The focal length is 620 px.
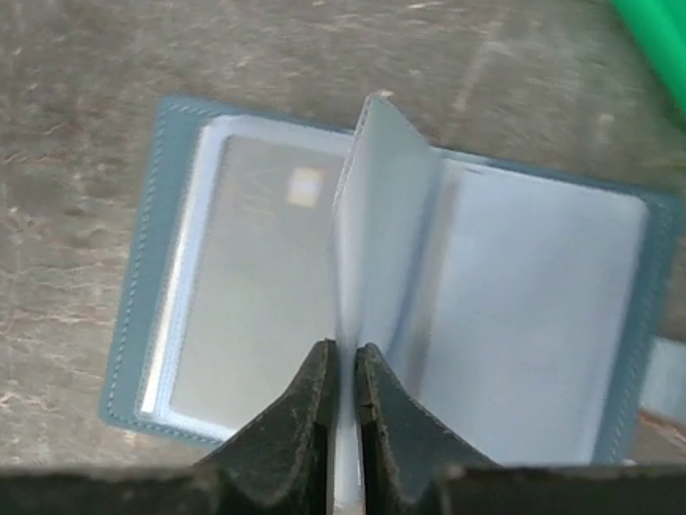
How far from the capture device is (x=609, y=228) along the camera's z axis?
0.590ft

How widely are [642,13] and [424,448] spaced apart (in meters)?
0.124

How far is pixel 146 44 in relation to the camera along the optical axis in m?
0.194

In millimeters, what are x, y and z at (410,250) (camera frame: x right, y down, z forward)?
(20, -2, 181)

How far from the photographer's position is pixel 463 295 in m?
0.182

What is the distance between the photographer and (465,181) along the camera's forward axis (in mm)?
184

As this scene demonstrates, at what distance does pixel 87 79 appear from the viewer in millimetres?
196

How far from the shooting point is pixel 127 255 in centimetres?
19.5

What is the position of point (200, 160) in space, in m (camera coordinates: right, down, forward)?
(-0.044, -0.030, 0.192)

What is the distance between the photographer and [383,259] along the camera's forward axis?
0.177m

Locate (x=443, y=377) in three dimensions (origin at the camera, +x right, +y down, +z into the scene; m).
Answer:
(0.030, 0.036, 0.182)

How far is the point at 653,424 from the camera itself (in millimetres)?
181

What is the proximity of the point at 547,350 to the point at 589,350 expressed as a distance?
1.2cm

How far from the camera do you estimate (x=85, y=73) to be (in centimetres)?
19.6

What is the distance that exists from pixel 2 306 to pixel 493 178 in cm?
16.1

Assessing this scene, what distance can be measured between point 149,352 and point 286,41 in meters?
0.105

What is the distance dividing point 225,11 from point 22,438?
0.151 m

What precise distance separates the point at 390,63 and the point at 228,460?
0.456 ft
